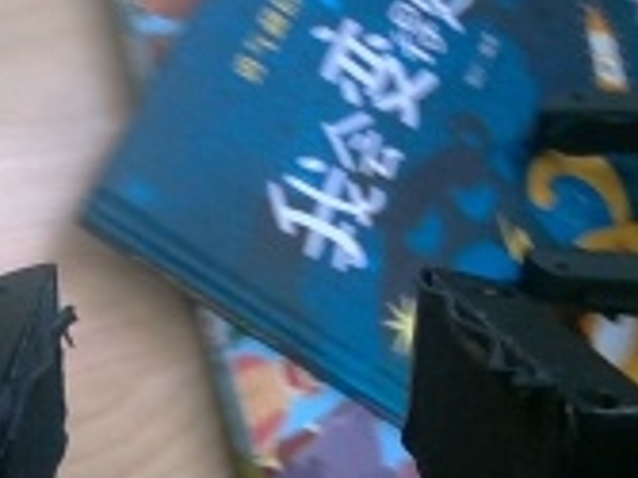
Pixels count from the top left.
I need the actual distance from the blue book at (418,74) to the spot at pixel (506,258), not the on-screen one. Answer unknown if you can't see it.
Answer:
Around 6.5 cm
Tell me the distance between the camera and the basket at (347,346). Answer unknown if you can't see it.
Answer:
unknown
